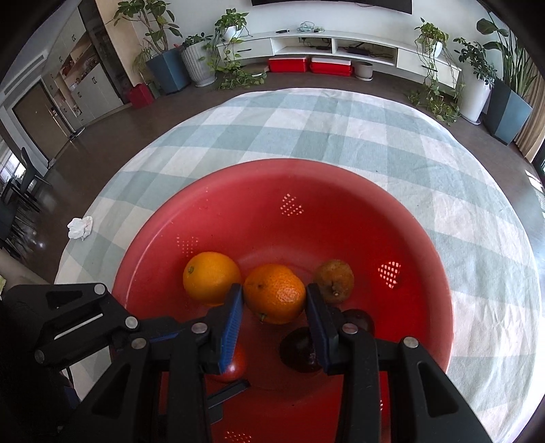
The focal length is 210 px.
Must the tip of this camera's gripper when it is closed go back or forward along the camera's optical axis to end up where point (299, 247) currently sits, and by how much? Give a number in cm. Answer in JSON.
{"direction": "forward", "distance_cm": 2.7}

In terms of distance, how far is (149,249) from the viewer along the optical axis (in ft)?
0.397

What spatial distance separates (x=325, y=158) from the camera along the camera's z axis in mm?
209

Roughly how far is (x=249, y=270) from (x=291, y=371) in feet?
0.268

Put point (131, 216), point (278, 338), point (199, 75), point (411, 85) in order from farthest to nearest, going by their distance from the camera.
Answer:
point (199, 75) → point (411, 85) → point (131, 216) → point (278, 338)

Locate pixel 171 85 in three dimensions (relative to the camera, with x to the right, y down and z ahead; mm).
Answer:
(-1134, -1685, 1664)

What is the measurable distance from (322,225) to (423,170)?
0.515 feet

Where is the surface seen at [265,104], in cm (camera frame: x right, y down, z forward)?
(-1.3, -21.1, 28.6)

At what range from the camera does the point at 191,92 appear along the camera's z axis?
164.9 centimetres

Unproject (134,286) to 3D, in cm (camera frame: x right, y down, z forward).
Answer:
(-9.0, 3.2, 11.0)

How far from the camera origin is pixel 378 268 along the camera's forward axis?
120 mm

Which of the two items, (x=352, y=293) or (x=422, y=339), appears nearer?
(x=422, y=339)

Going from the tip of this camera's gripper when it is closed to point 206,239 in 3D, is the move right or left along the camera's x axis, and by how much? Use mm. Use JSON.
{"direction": "left", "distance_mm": 51}

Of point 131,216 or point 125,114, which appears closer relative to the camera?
point 131,216

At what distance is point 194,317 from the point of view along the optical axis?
0.142 m

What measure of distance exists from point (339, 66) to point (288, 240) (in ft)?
6.169

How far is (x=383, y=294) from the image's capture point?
0.117 m

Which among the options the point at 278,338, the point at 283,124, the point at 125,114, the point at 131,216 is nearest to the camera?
the point at 278,338

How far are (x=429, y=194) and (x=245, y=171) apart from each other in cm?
18.3

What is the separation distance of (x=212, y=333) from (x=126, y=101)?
353.8 cm

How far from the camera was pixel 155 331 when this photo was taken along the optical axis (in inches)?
3.50

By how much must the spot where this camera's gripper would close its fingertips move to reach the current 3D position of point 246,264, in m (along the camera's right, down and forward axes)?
(-0.022, -0.015, 0.030)

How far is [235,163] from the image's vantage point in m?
0.224

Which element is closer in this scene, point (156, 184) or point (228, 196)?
point (228, 196)

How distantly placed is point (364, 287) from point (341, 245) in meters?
0.034

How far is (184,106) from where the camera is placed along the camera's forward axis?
148.2cm

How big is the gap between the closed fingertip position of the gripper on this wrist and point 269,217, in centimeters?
5.6
